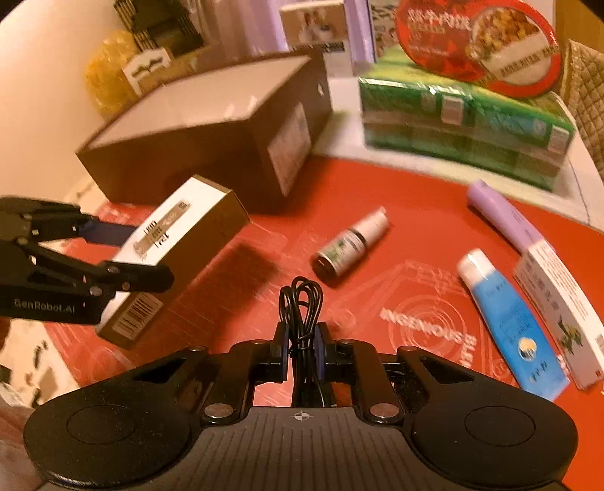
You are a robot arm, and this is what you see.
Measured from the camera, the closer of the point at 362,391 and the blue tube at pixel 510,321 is the point at 362,391.
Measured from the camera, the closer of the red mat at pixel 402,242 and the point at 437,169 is the red mat at pixel 402,242.
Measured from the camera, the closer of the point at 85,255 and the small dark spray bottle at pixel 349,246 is the small dark spray bottle at pixel 349,246.
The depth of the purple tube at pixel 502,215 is 21.9 cm.
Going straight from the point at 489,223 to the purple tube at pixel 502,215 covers 2.2 cm.
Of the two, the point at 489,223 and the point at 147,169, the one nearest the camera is the point at 489,223.
